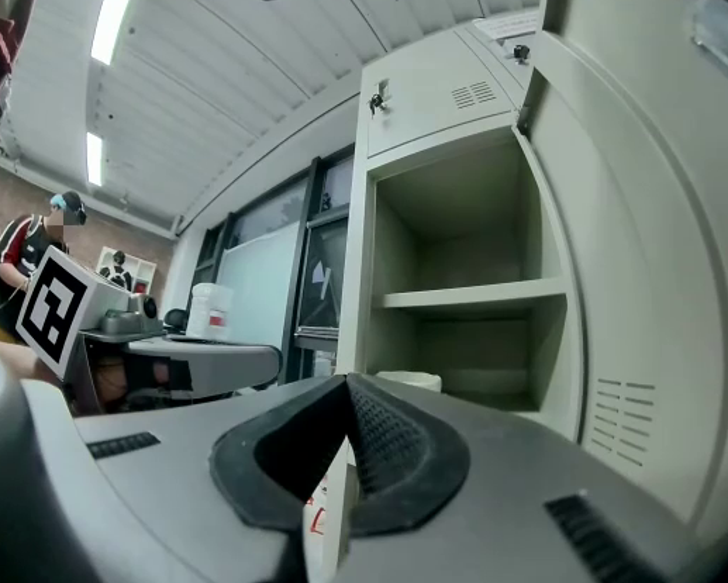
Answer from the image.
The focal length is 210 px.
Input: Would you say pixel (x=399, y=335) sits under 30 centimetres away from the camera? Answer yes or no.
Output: No.
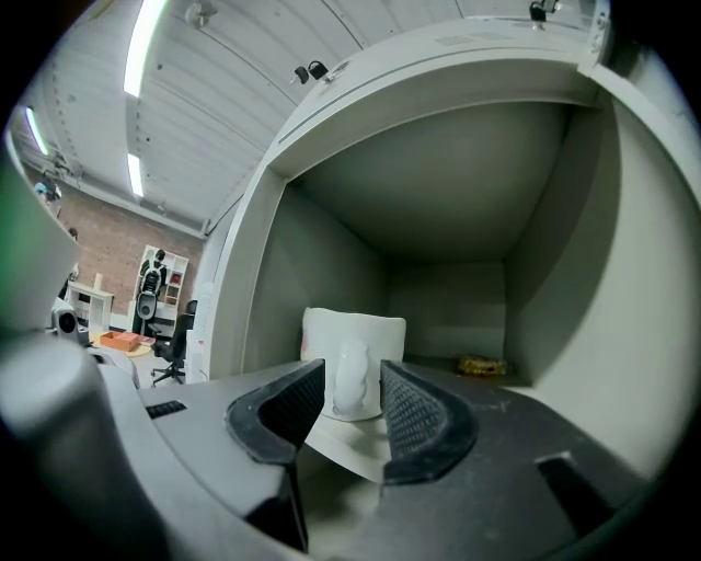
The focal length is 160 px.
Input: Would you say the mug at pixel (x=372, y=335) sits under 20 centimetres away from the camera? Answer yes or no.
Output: Yes.
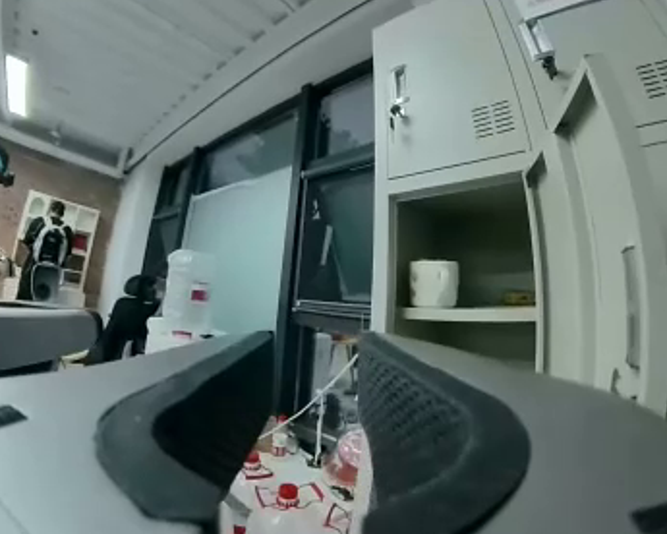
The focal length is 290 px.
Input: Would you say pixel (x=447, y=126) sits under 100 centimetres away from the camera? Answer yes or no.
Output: Yes.
